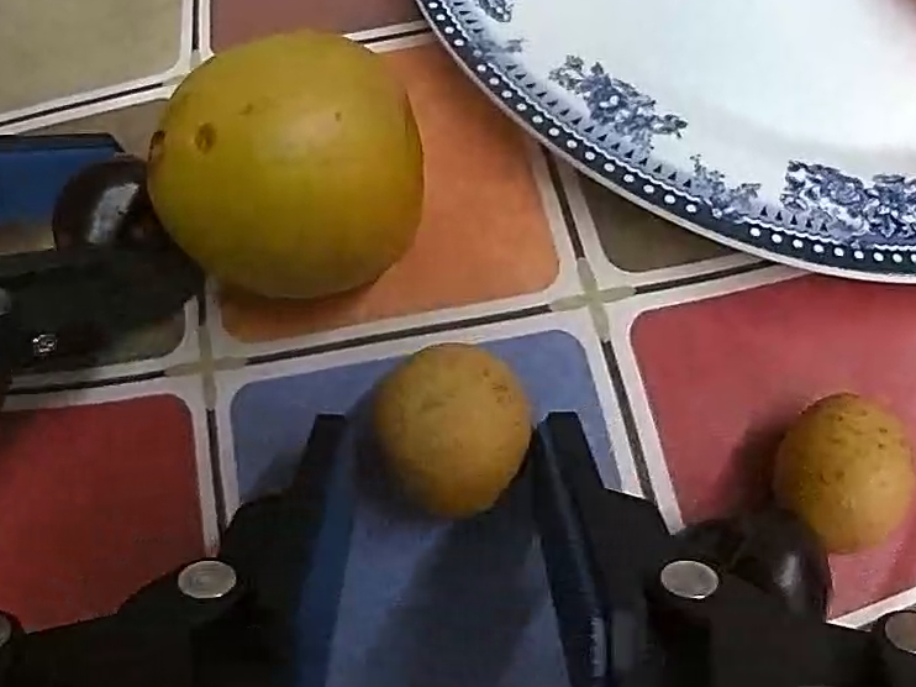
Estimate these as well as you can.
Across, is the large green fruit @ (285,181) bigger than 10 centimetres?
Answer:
no
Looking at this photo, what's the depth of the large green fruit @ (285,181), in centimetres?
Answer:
11.1 centimetres
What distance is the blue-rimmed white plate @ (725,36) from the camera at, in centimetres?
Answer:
16.7 centimetres
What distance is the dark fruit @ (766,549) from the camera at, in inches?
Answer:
3.8 inches
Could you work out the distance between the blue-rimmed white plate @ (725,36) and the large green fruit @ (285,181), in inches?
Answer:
4.4 inches
